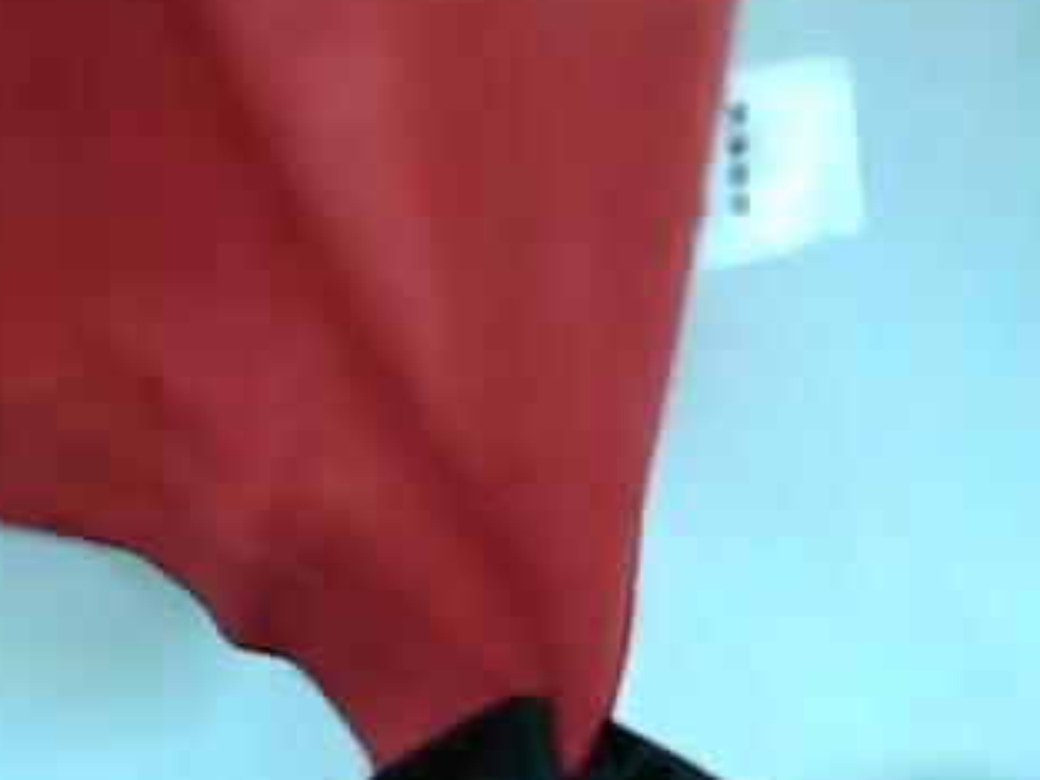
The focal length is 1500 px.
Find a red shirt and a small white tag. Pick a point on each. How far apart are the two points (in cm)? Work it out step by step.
Red shirt: at (181, 138), depth ≈ 14.3 cm
Small white tag: at (775, 158), depth ≈ 15.6 cm
Gap in the image plane ≈ 5.7 cm
Depth gap = 15.6 - 14.3 = 1.3 cm
Total distance = √(gap in the image plane² + depth gap²) = √(5.7² + 1.3²) = 5.8 cm
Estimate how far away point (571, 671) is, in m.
0.14
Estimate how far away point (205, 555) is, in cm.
16.0
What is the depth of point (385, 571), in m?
0.15
